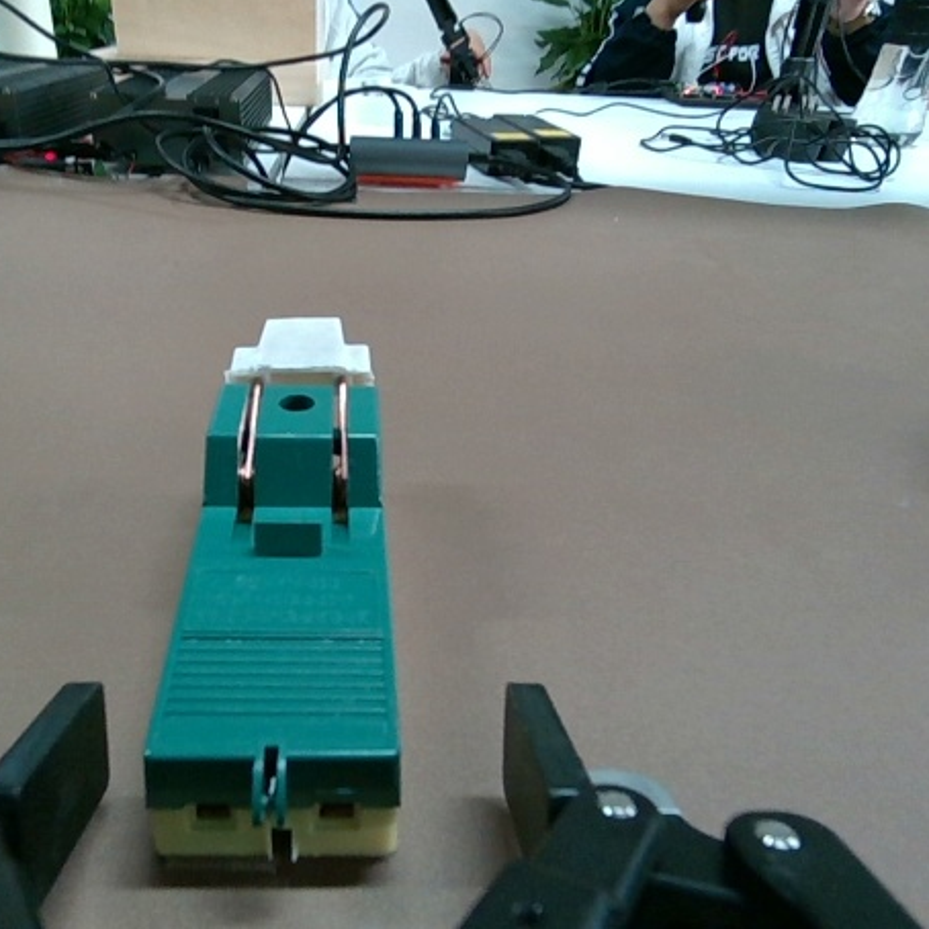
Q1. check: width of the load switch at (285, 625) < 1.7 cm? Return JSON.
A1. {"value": false}

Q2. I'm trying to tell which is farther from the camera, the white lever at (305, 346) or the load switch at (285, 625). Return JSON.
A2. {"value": "white lever"}

